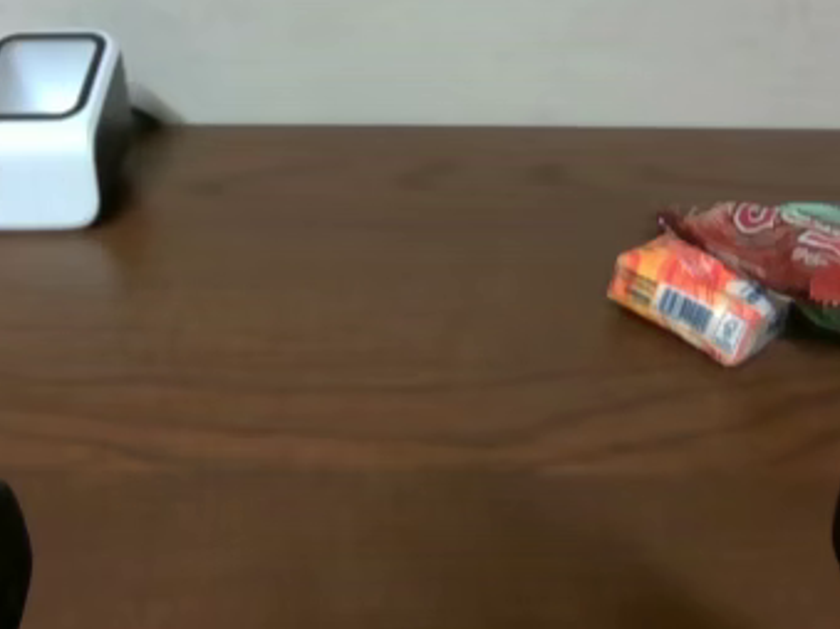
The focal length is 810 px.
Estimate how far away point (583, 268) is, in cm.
45.3
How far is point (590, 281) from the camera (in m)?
0.441
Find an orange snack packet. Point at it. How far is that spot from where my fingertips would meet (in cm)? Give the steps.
Where the fingertips would meet: at (409, 541), depth: about 9.5 cm
Orange snack packet: at (675, 286), depth: about 38.7 cm
Ahead = object depth - fingertip depth = 38.7 - 9.5 = 29.2 cm
Right of the fingertips: about 12.7 cm
Down from the fingertips: about -1.6 cm
Straight-line distance = sqrt(ahead^2 + right^2 + down^2) = sqrt(29.2^2 + 12.7^2 + (-1.6)^2) = 31.9 cm
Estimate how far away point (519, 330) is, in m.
0.403
